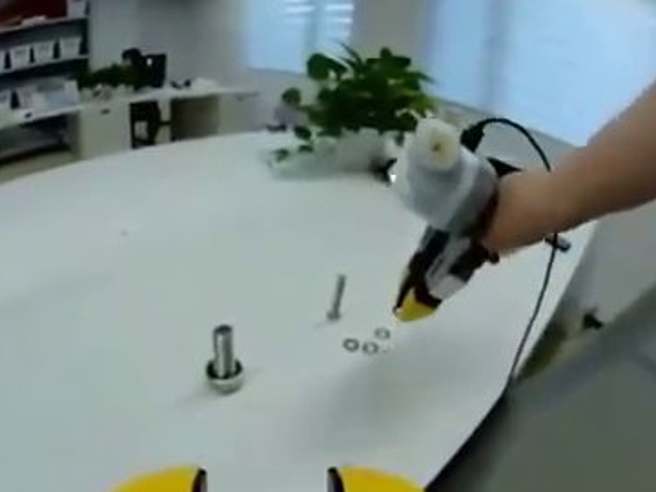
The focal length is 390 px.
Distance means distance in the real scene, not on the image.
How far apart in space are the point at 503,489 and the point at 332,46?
3.455 meters

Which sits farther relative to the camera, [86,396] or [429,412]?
[429,412]

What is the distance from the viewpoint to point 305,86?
3.430m

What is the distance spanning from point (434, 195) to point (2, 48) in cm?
566.2

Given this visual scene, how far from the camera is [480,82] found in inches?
91.54

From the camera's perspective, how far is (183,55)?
15.837 feet

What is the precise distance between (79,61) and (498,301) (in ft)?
18.200

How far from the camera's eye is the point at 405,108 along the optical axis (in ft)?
3.345

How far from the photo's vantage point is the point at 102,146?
264.7 centimetres

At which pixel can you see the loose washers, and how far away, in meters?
[367, 347], 0.434 meters

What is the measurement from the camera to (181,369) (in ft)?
1.179

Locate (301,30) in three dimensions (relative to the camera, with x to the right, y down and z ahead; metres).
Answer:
(-0.167, -2.078, 3.292)

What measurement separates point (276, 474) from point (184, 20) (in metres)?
5.841

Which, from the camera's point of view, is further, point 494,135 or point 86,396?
point 494,135

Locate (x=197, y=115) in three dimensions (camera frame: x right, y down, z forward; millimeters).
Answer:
(-1247, -1341, 3569)

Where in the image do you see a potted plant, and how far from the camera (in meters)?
(369,97), 0.946 meters

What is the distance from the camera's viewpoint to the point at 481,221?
0.997 ft

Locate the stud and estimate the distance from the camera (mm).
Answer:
(225, 354), 331 mm

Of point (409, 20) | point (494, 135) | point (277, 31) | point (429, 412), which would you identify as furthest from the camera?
point (277, 31)

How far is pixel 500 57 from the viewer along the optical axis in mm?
2165
